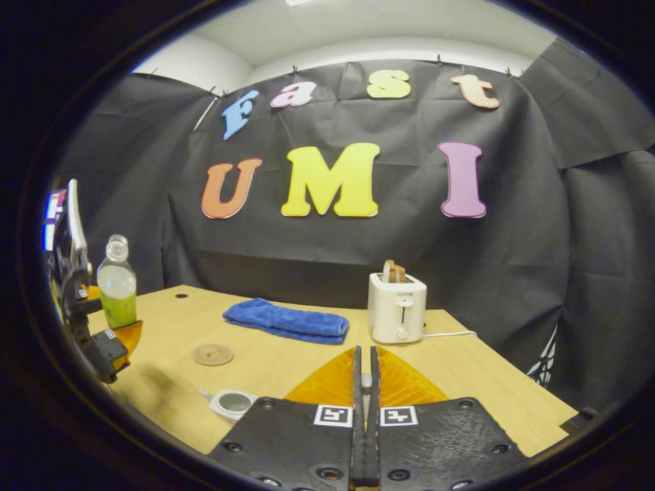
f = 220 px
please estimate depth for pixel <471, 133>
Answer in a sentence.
The depth of pixel <471, 133> is 58.6 centimeters.
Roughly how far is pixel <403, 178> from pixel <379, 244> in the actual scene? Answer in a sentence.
The Euclidean distance from pixel <403, 178> to pixel <379, 244> measures 27.5 centimeters.
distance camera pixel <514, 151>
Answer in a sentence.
From where the picture was taken, pixel <514, 151> is about 51.4 centimeters away.
